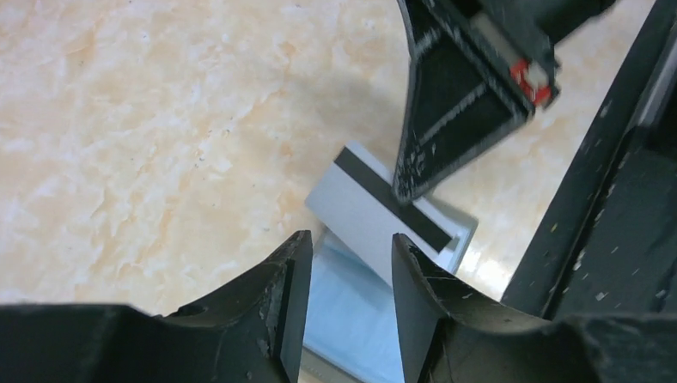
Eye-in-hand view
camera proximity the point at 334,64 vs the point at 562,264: point at 562,264
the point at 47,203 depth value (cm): 31
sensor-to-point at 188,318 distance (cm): 7
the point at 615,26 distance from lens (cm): 36
